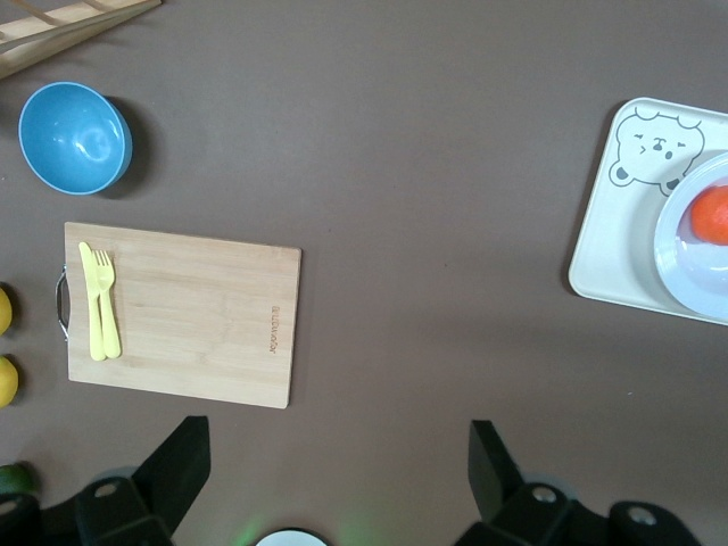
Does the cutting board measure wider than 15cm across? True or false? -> true
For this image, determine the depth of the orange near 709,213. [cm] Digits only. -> 54.7
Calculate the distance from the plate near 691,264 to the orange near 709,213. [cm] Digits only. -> 8.3
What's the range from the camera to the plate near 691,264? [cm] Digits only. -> 59.9
